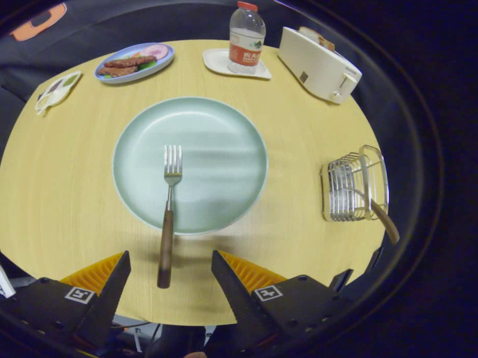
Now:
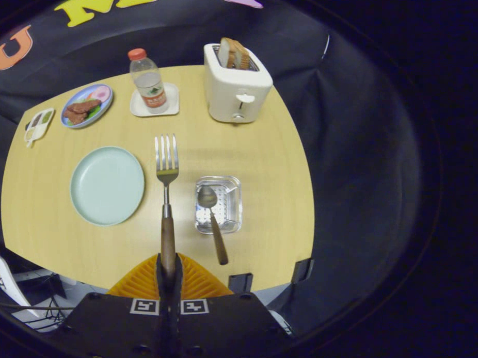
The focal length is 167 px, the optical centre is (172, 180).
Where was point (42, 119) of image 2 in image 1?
[63, 83]
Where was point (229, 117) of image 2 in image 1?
[329, 94]
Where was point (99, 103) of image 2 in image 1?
[154, 59]
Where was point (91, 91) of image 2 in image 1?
[139, 50]
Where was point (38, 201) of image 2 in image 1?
[46, 189]
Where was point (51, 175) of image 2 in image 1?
[71, 146]
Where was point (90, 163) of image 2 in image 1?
[153, 122]
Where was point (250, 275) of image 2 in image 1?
[348, 273]
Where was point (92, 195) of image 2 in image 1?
[157, 175]
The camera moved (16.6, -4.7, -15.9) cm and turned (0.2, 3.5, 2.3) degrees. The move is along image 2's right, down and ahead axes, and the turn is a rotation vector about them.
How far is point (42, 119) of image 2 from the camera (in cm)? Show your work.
Same point in image 1: (63, 83)
Lens distortion: too large to triangulate
Depth ≈ 48.8 cm
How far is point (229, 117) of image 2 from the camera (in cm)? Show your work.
Same point in image 1: (329, 94)
Lens distortion: too large to triangulate
Depth ≈ 35.0 cm
